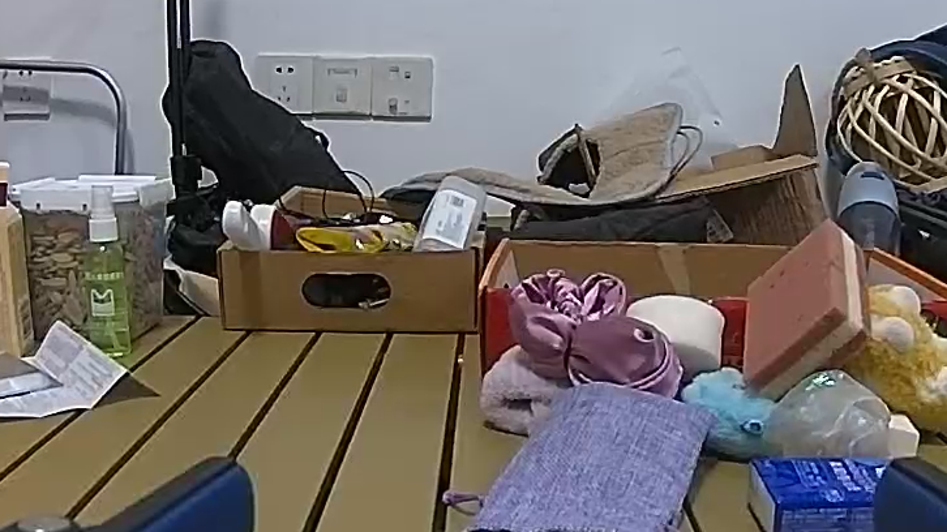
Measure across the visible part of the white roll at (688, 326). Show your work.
Real size ~ 5.3 cm
Edge pixels: (658, 295), (722, 362)
Size in pixels = sqrt((722 - 658)**2 + (362 - 295)**2) = 93 px
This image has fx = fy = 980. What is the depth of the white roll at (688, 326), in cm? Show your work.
Distance = focal length * real size / size in pixels = 980 * 5.3 / 93 = 55.8 cm
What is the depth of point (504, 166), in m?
1.38
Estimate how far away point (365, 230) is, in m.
0.80
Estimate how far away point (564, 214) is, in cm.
93.9
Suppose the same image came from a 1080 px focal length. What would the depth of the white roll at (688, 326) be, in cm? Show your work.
Distance = focal length * real size / size in pixels = 1080 * 5.3 / 93 = 61.5 cm
